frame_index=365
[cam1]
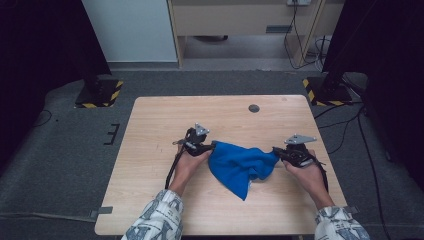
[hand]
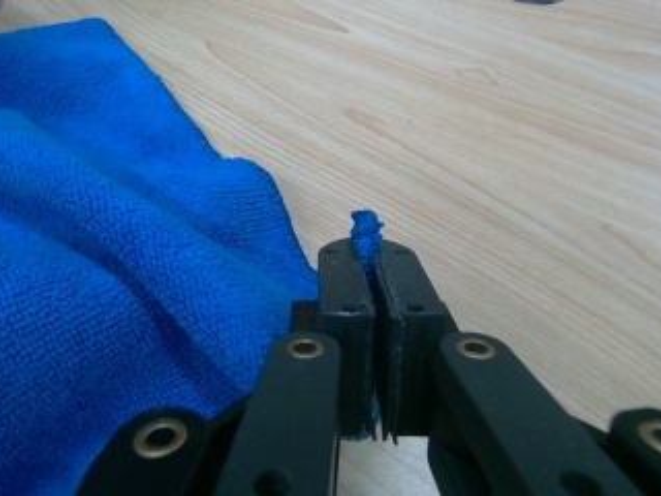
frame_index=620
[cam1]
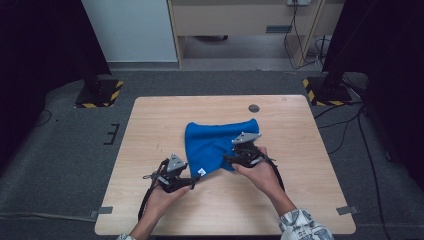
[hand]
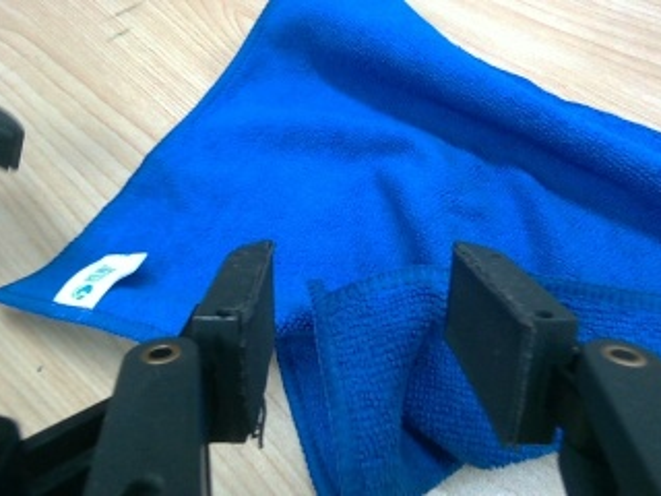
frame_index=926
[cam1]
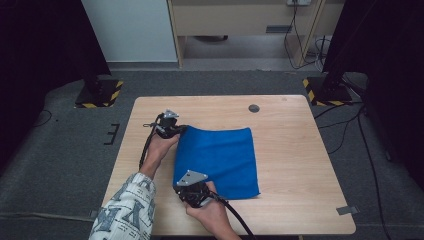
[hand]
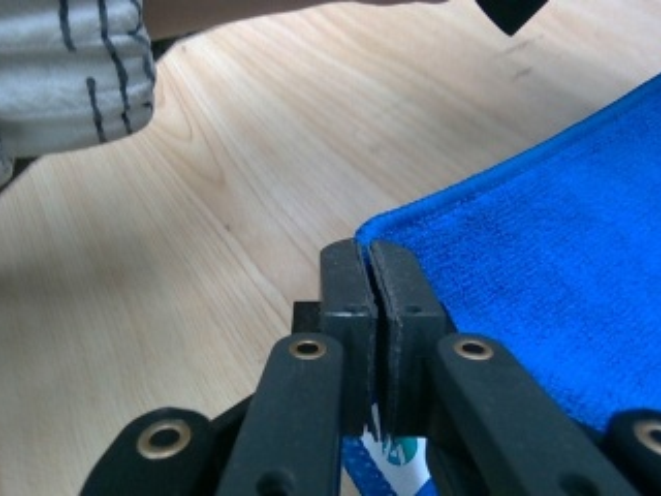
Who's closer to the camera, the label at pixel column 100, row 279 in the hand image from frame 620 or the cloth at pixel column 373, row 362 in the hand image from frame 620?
the cloth
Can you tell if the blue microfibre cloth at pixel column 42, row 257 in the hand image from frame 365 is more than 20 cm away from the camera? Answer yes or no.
no
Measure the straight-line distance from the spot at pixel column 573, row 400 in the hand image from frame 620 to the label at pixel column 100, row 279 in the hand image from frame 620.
16.1 cm
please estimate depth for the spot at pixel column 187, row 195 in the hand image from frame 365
17.1 cm
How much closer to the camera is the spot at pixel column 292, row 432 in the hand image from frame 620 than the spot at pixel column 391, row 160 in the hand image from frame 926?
5.8 cm
